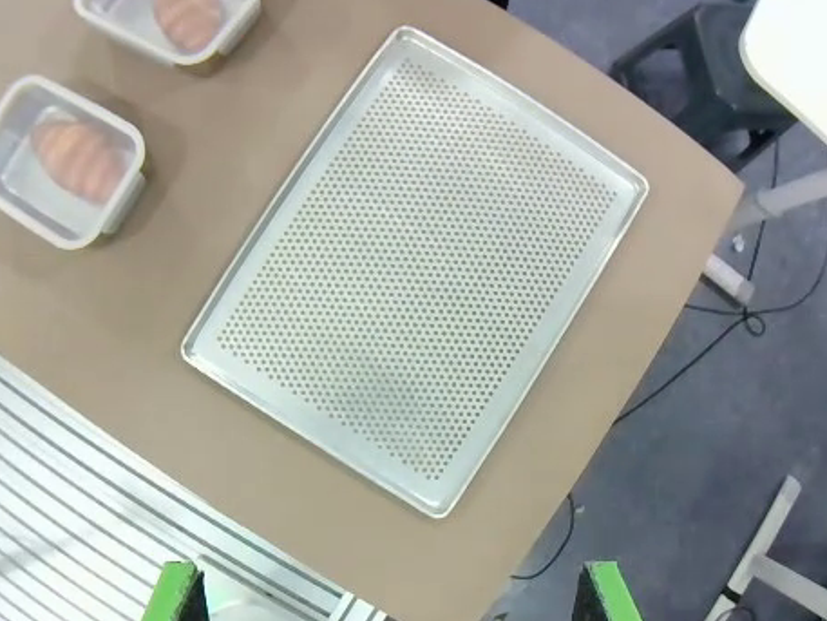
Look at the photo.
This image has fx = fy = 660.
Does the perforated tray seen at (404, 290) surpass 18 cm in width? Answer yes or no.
yes
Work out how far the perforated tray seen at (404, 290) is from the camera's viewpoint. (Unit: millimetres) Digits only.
625
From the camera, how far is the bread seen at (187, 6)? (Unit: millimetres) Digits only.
568
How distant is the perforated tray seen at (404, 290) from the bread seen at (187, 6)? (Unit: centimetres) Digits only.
37.5
